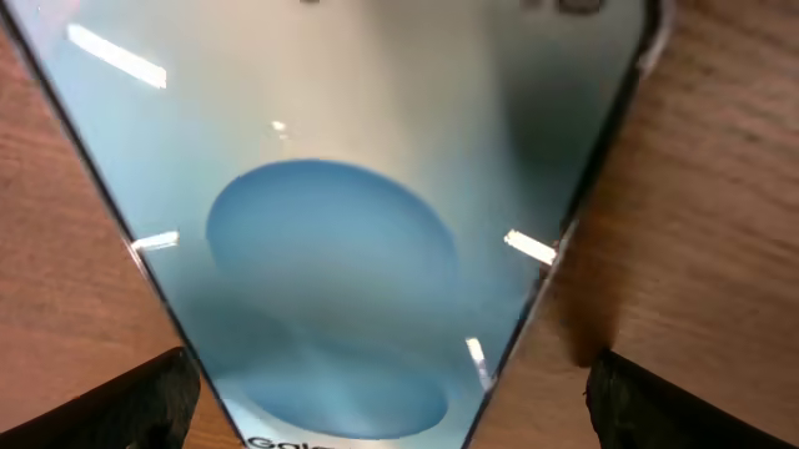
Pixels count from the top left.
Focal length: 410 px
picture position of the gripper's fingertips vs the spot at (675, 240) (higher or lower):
lower
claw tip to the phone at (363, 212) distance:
5 cm
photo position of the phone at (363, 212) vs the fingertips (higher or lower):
higher
